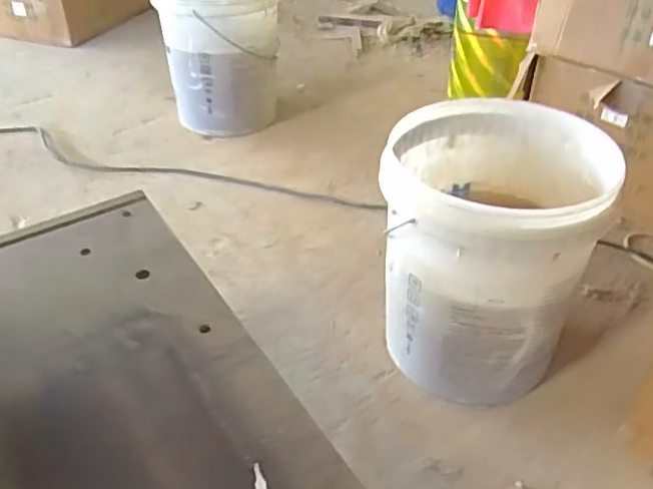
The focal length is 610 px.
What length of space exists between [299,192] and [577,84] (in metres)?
0.65

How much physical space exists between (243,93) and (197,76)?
0.13 meters

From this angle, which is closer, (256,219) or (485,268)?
(485,268)

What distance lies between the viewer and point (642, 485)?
2.704 feet

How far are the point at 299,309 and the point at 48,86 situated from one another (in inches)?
55.44

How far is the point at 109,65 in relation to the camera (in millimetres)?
2183

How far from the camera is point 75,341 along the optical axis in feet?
1.93

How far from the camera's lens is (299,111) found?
1834 mm

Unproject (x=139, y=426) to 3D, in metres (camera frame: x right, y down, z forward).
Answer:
(-0.157, 0.152, 0.512)

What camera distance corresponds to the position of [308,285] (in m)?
1.15

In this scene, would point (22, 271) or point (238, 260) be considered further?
point (238, 260)

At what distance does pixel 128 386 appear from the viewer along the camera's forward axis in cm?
54.5

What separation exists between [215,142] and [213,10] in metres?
0.35

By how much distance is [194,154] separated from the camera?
1601 mm

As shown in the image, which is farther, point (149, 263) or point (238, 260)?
point (238, 260)

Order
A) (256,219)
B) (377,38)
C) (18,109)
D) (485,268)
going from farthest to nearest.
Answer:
(377,38)
(18,109)
(256,219)
(485,268)

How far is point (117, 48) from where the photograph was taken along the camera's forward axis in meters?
2.37

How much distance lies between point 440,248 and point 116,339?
397 mm

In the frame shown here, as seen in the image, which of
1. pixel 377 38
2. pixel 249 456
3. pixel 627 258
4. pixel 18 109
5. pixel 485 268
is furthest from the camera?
pixel 377 38

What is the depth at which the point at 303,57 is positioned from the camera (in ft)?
7.16

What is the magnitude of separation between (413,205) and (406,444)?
1.158 ft

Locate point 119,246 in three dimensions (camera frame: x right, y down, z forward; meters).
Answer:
(-0.243, 0.002, 0.717)

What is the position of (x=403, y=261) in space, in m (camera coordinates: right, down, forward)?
(0.108, 0.023, 0.857)
